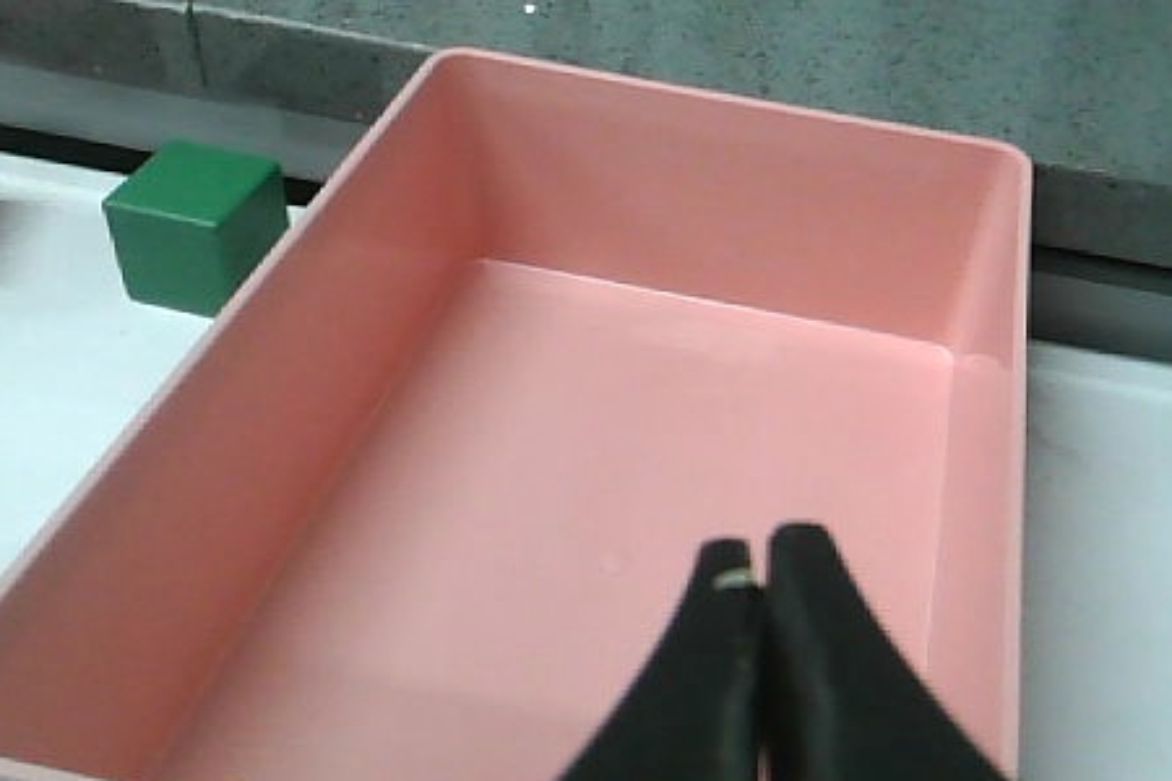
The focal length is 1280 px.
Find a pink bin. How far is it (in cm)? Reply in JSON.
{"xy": [1004, 243], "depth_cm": 49.1}
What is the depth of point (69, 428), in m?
0.48
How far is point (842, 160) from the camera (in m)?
0.51
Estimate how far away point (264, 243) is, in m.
0.53
